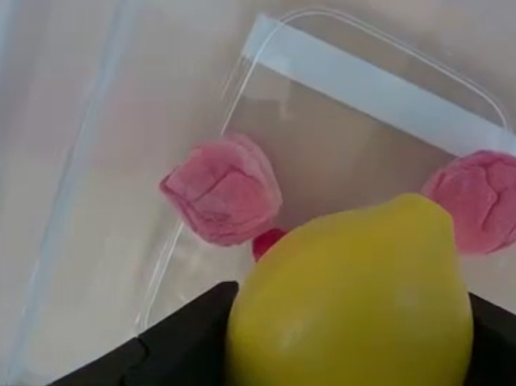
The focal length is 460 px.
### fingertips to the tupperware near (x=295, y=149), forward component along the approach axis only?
Around 3.3cm forward.

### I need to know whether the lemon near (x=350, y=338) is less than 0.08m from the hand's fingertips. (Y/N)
Y.

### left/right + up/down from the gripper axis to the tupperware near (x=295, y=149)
It's 0.7cm left and 3.1cm up in the gripper's frame.

